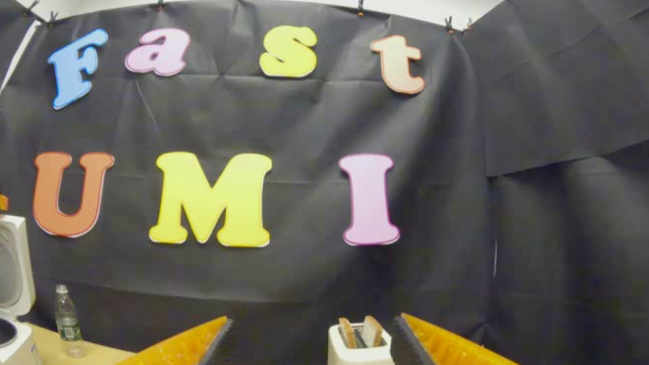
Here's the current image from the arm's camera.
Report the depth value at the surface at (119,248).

About 781 mm

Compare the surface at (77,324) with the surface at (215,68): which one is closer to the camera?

The surface at (77,324)

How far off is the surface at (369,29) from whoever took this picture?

About 1109 mm

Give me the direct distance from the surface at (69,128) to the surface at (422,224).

About 1252 mm

